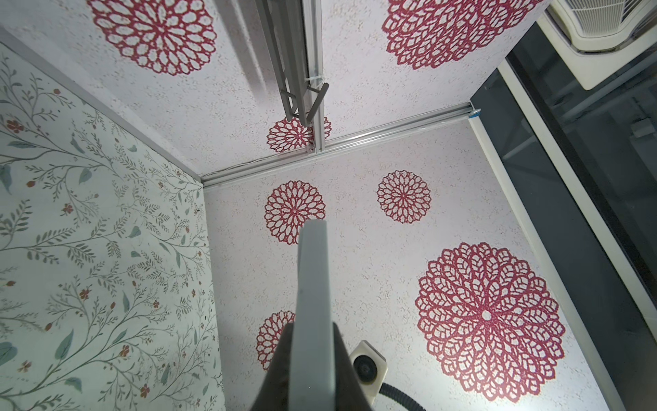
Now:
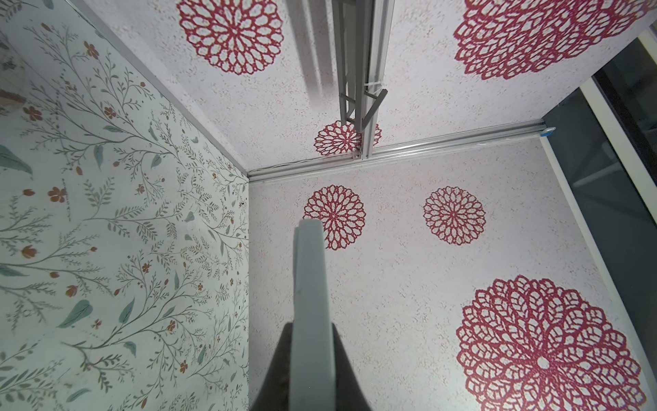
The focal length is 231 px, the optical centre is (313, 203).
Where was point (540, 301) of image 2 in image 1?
[480, 262]
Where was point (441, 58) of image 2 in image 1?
[375, 51]
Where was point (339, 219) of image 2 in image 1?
[301, 213]
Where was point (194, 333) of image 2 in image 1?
[154, 353]
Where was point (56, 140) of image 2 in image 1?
out of view
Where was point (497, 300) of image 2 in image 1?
[446, 268]
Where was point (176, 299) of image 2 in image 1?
[128, 321]
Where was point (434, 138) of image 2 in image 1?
[380, 127]
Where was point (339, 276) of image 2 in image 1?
hidden
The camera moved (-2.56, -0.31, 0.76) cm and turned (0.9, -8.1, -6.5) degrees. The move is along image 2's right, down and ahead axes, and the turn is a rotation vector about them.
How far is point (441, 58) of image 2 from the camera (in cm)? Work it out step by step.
Match in image 1: (375, 51)
Lens distortion: small, but non-square pixels can throw off triangulation
Estimated depth ≈ 47.5 cm
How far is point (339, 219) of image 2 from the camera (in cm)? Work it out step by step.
Match in image 1: (301, 213)
Lens distortion: small
Corrected for the turn = (301, 213) rotated by (-0.9, 8.1, 6.5) degrees = (332, 217)
Shift in x = 332 - 339 = -7 px, too small to triangulate
Estimated depth ≈ 76.1 cm
